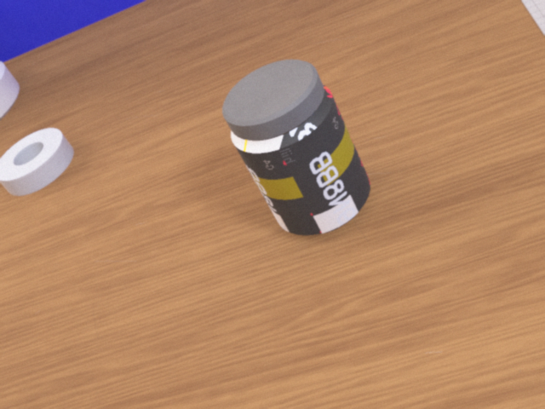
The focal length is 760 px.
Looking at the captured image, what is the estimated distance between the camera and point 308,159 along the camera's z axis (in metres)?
0.435

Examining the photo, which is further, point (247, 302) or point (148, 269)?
point (148, 269)

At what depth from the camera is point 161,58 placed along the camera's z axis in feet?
2.517

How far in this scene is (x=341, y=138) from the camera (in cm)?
44.7

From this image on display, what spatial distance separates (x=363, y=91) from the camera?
57.6 cm

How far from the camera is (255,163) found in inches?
17.46

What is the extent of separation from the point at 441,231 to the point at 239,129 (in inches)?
5.13

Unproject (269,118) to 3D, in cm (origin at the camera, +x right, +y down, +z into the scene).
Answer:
(-0.2, -4.8, 41.9)

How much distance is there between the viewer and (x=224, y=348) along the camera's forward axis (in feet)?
1.449

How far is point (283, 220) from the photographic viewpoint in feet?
1.561

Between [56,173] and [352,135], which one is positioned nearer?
[352,135]

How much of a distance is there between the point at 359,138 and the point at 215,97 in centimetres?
17.5

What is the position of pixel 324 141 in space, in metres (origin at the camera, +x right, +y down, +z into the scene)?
(0.030, -0.036, 0.435)

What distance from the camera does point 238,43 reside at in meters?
0.721

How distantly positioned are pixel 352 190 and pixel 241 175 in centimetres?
12.3

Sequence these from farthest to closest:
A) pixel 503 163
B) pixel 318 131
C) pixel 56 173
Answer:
pixel 56 173
pixel 503 163
pixel 318 131

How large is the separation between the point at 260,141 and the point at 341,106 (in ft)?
0.518
